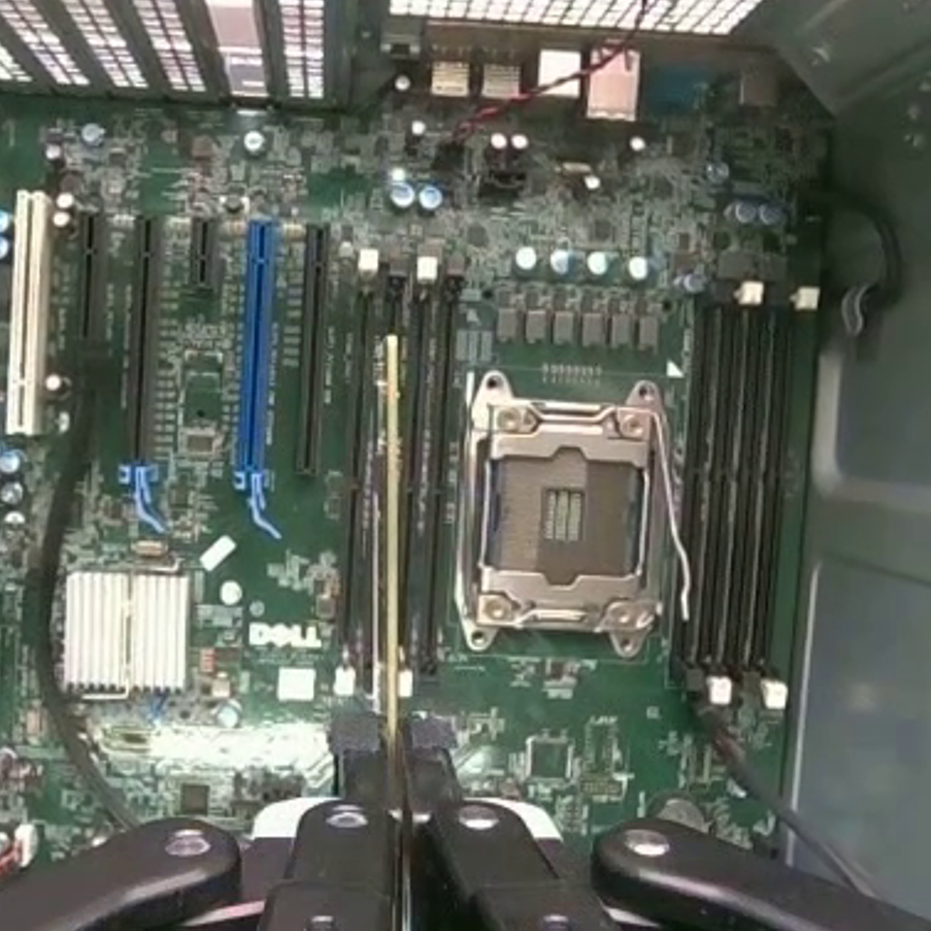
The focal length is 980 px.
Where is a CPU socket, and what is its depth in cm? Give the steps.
Location: (566, 497)
Endpoints: (557, 630), (571, 404)
Apparent size = √((571 − 557)² + (630 − 404)²) = 226 px
Physical size ≈ 8.3 cm
Distance from the camera = focal length × physical size / apparent size = 980 × 8.3 / 226 = 36.0 cm
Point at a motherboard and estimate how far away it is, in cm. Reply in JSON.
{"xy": [438, 403], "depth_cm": 35.7}
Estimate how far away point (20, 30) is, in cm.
29.2
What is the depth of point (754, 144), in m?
0.357
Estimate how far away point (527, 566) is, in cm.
35.8
